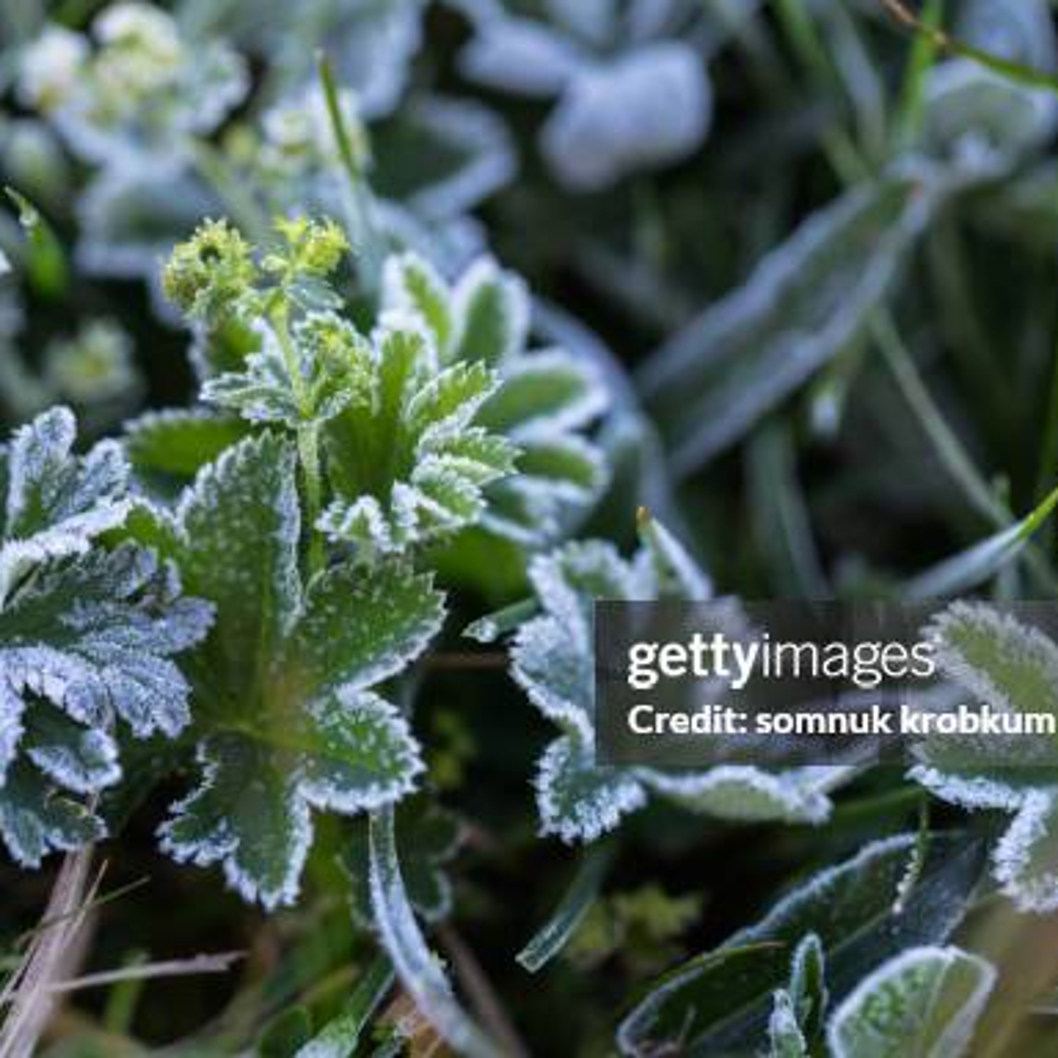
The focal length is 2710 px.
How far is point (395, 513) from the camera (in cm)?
28.2
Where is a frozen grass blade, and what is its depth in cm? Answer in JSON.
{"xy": [976, 53], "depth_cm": 31.0}
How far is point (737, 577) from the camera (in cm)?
35.7
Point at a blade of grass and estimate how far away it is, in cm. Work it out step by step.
Location: (946, 439)
Edge pixels: (872, 323), (1051, 585)
Size in the image = √((1051 − 872)² + (585 − 323)²) = 317 px
Real size ≈ 3.8 cm
Depth = focal length × real size ÷ size in the image = 2710 × 3.8 ÷ 317 = 32.5 cm
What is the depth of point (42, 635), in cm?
28.5
